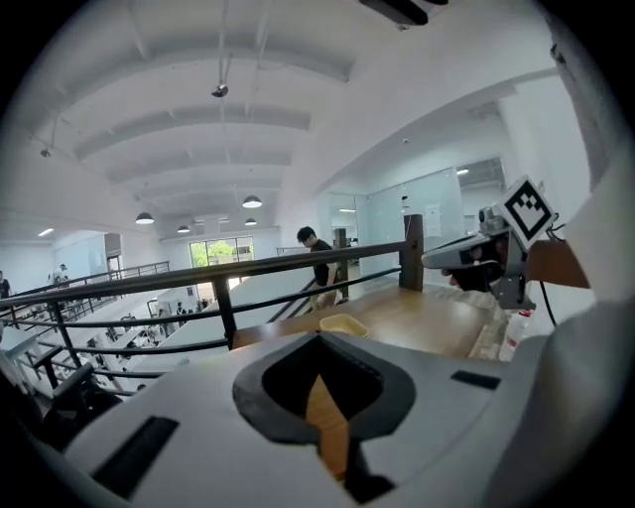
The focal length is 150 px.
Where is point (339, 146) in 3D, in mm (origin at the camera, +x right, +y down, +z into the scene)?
(376, -1817, 2126)

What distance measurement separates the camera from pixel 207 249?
515.1 centimetres

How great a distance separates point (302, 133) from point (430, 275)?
473.3 centimetres

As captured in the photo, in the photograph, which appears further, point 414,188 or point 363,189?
point 363,189

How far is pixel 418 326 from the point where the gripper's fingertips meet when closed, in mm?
564

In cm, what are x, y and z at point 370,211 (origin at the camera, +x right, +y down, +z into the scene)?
(168.8, -142.2, 447.2)

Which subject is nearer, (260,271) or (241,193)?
(260,271)

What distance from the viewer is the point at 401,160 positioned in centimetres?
304.1

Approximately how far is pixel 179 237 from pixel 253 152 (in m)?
4.331

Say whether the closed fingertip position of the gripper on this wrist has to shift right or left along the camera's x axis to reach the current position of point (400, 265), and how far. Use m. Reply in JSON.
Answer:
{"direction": "right", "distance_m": 0.777}

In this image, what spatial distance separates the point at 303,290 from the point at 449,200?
3.428 meters

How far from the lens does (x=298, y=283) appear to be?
254.1 cm

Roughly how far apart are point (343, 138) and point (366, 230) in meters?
2.958

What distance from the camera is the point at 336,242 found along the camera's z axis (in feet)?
8.972

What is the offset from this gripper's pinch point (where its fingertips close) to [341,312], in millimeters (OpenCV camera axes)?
(114, 217, 596)

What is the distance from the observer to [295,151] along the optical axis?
3.898 m

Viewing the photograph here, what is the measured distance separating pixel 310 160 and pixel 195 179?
3986 millimetres

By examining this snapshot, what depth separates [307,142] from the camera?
3148 mm

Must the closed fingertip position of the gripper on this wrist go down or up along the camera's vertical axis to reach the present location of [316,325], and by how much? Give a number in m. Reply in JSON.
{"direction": "down", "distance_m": 0.237}

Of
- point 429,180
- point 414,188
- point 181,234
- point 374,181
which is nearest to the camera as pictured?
point 429,180

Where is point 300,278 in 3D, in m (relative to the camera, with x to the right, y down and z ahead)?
(-0.288, 0.370, 2.564)

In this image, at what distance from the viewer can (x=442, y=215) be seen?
8.515 feet

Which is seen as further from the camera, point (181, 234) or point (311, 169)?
point (181, 234)

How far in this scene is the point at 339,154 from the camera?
216.8cm

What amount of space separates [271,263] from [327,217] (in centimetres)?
333.4

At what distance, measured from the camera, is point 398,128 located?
3.878 feet

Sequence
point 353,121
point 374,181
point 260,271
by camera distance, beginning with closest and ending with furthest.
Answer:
point 260,271 < point 353,121 < point 374,181
